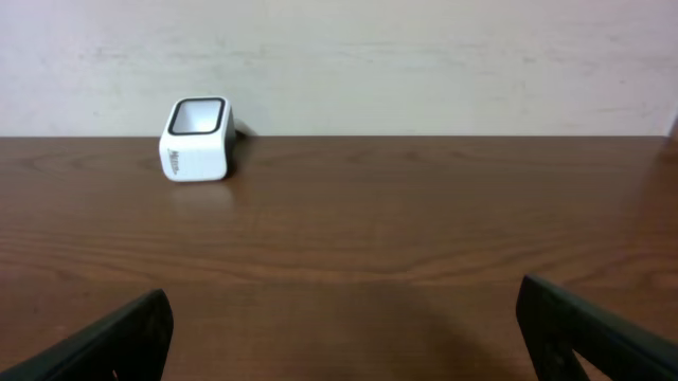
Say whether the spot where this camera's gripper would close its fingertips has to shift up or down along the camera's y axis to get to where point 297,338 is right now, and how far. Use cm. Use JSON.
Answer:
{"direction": "down", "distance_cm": 8.2}

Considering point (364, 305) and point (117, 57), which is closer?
point (364, 305)

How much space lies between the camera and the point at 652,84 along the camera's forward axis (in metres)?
0.543

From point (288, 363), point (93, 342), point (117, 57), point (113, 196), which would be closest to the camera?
point (93, 342)

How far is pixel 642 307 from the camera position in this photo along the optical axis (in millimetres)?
284

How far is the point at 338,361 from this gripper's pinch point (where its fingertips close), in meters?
0.181

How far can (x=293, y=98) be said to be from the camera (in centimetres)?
58.0

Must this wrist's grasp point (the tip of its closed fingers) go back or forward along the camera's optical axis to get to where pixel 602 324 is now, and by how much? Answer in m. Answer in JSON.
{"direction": "back", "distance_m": 0.029}

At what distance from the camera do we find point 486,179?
47.0 cm

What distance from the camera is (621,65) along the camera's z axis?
1.742 ft

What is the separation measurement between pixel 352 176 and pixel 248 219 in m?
0.160

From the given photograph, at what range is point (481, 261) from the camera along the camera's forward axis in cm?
33.5

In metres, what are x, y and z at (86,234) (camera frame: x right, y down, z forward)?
(-0.282, 0.051, 0.384)

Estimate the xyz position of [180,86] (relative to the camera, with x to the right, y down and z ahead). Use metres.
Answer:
(-0.262, -0.173, 0.576)

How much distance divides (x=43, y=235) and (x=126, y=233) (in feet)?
0.306

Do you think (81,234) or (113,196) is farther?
(113,196)

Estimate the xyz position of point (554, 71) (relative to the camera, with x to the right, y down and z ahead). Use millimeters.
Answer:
(346, -187, 539)

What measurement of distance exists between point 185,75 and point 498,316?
1.840ft

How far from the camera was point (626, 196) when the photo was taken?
0.430 meters

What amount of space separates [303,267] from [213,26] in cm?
41.0

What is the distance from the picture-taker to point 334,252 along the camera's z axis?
352mm

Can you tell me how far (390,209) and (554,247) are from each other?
175mm

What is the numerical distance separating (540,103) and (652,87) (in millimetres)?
169

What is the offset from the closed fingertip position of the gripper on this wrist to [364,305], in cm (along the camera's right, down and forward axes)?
(2.5, 6.5, 19.9)

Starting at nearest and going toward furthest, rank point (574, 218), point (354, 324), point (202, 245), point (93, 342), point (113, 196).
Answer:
point (93, 342)
point (354, 324)
point (202, 245)
point (574, 218)
point (113, 196)

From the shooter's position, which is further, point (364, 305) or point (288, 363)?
point (364, 305)

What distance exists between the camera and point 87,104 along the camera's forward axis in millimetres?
601
